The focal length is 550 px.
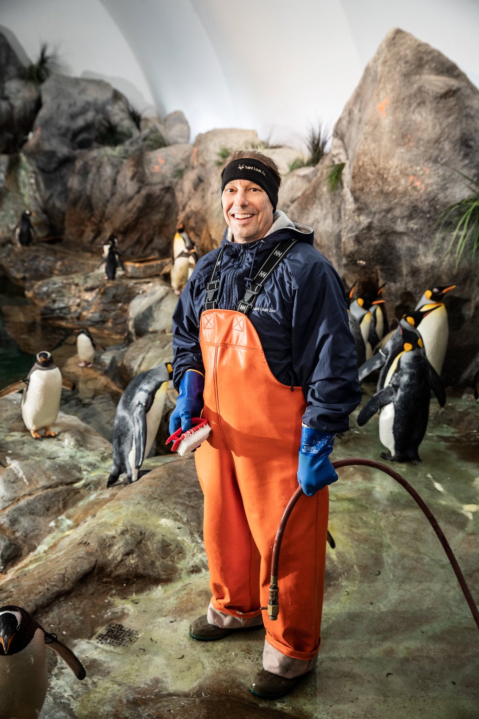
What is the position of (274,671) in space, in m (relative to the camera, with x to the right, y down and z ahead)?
(0.12, 1.03, 1.83)

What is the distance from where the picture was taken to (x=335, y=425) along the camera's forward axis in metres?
1.61

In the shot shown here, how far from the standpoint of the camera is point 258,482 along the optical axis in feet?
5.79

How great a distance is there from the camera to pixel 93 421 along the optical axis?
5848mm

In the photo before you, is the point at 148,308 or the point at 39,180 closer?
the point at 148,308

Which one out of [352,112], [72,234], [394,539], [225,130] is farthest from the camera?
[72,234]

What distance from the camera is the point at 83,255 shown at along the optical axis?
11.4 metres

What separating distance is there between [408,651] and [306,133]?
863 cm

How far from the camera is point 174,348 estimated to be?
80.7 inches

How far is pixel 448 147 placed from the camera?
199 inches

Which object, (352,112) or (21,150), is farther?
(21,150)

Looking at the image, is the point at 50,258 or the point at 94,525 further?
the point at 50,258

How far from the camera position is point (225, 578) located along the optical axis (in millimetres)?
2000

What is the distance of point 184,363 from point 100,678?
112 centimetres

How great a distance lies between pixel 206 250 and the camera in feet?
31.2

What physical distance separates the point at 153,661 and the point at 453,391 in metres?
4.11

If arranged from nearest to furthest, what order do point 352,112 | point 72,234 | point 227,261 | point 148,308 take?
1. point 227,261
2. point 352,112
3. point 148,308
4. point 72,234

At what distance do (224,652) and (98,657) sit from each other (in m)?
0.46

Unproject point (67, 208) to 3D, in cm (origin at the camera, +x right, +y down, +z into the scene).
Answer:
(-388, -340, 1249)

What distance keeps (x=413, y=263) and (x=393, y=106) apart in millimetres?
1480

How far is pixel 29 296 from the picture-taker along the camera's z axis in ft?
32.9

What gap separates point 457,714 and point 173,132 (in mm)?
12651

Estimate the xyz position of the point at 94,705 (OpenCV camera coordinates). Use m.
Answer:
(-0.47, 1.11, 1.77)
